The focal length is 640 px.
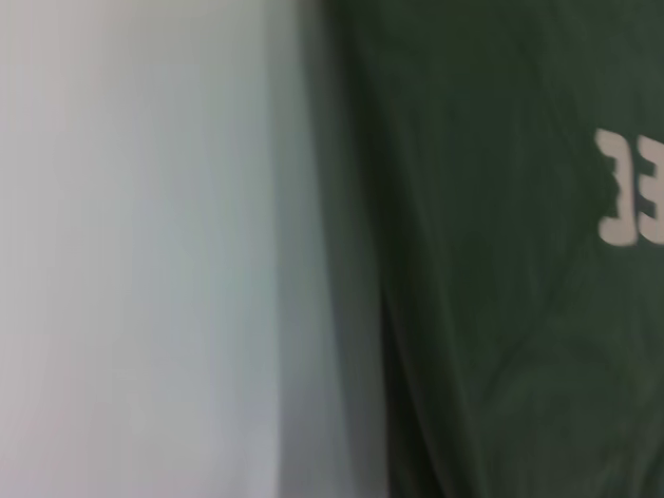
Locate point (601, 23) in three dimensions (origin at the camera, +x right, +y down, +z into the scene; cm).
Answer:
(12.5, -10.5, 30.3)

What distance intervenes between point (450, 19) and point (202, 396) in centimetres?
15.3

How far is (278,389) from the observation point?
172 millimetres

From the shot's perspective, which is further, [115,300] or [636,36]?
[636,36]

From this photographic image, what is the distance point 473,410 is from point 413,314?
0.147ft

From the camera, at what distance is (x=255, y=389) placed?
16.8cm

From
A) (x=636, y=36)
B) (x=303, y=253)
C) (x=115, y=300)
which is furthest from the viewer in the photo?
(x=636, y=36)

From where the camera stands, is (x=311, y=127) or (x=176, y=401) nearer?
(x=176, y=401)

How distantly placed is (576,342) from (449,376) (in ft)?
0.298

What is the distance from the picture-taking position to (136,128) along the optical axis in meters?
0.154

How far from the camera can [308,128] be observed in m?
0.187

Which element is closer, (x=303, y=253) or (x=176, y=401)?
(x=176, y=401)

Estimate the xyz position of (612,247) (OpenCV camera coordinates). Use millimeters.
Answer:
(127, -1, 294)

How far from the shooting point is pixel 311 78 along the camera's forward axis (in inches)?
7.48

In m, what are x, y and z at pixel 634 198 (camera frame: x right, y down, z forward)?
(0.145, -0.024, 0.312)

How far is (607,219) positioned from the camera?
0.293m

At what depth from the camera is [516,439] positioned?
0.235 metres

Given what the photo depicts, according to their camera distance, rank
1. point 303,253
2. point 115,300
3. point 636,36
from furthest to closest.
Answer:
point 636,36 > point 303,253 > point 115,300

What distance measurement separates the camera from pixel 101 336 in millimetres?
144

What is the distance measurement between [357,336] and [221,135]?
0.233 feet

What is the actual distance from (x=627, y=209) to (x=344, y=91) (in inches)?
7.00

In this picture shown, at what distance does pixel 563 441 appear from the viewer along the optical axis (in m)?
0.255

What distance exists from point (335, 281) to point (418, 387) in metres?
0.044
